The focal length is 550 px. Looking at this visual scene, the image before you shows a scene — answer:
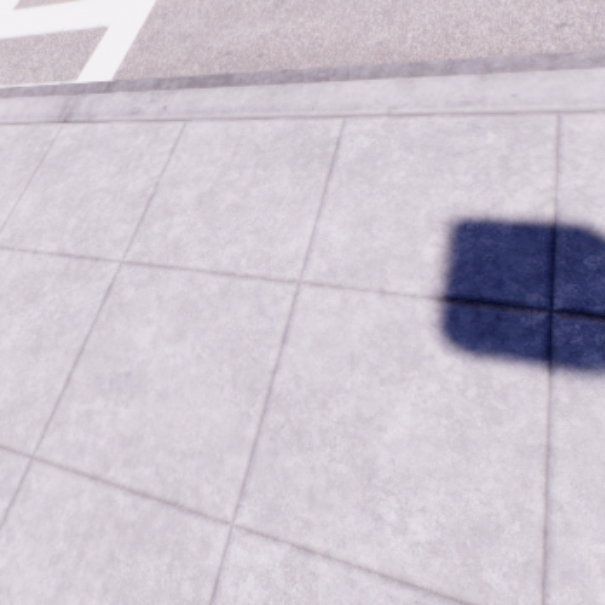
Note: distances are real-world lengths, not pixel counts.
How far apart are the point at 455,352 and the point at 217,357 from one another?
1223 millimetres

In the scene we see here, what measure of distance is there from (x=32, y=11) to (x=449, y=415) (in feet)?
21.9

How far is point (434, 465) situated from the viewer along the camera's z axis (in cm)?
259

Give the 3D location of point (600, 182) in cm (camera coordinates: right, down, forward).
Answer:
(151, -64, 296)

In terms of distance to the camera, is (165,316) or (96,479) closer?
(96,479)

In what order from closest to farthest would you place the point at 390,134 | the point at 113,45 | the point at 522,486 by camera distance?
the point at 522,486
the point at 390,134
the point at 113,45

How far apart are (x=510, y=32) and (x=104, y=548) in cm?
414

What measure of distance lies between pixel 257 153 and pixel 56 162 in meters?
1.78

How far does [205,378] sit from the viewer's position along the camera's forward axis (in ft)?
9.99

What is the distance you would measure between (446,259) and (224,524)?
1694mm

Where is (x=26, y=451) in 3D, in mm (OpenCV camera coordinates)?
(-1560, 819, 3125)

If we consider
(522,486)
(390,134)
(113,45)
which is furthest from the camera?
(113,45)

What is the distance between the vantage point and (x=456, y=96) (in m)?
3.42

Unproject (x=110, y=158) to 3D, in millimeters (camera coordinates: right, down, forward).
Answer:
(-1503, -1126, 4067)

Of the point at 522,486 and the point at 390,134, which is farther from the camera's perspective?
the point at 390,134

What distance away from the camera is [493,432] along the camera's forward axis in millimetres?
2591

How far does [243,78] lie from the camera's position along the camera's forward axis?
437 cm

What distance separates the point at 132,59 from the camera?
5053mm

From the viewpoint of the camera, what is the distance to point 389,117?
3.52 m

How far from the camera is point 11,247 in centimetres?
391

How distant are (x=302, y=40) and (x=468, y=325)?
298 centimetres

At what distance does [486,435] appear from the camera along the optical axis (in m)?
2.59

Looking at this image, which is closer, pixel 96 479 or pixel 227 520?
pixel 227 520
